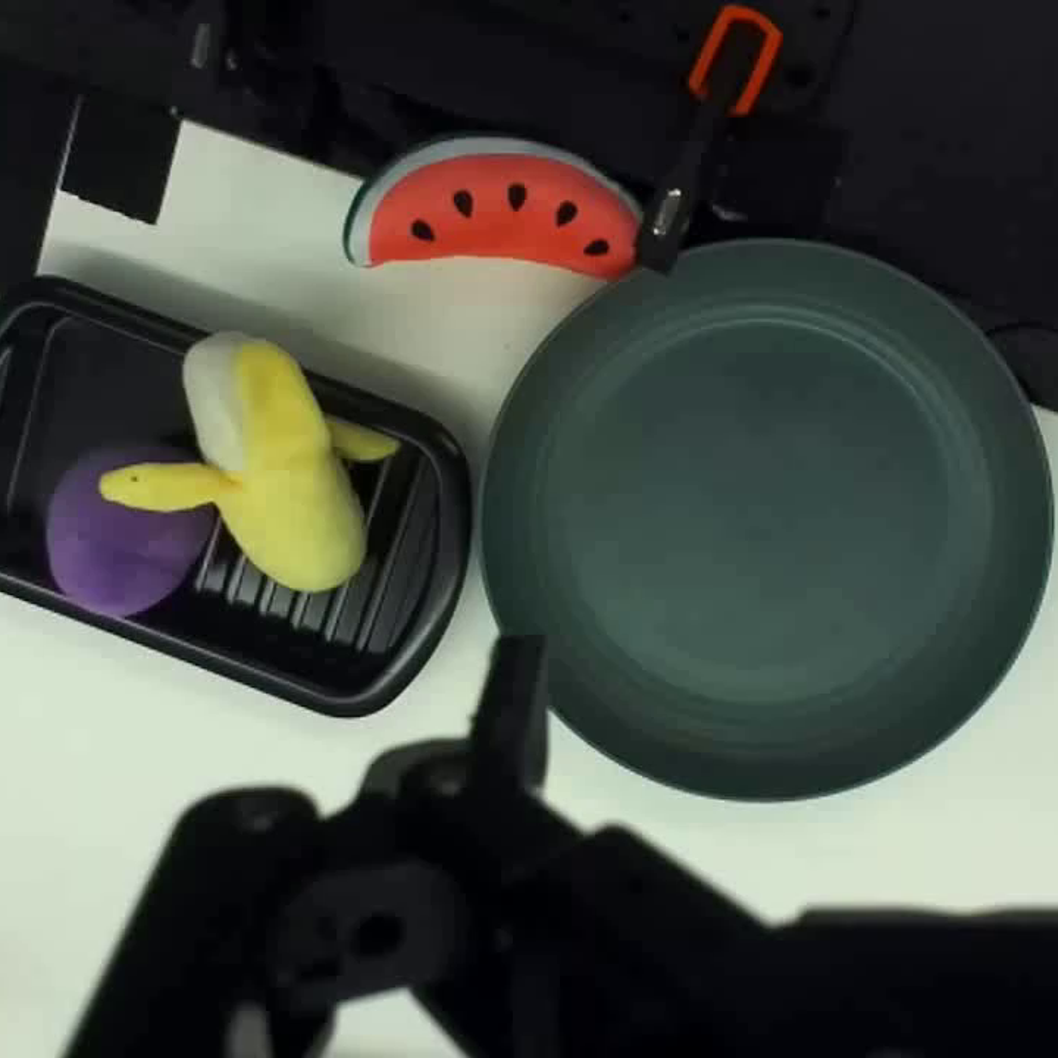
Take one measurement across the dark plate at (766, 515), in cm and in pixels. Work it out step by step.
Real size ≈ 25.3 cm
Edge pixels: (617, 283), (921, 755)
Size in the image = √((921 − 617)² + (755 − 283)²) = 561 px
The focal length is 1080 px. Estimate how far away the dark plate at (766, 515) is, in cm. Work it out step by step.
Distance = focal length × real size ÷ size in the image = 1080 × 25.3 ÷ 561 = 48.7 cm
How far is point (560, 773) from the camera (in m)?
0.536
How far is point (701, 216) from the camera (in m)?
0.480
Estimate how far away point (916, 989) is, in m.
0.085
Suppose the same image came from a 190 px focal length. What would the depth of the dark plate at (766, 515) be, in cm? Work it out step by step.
Distance = focal length × real size ÷ size in the image = 190 × 25.3 ÷ 561 = 8.6 cm
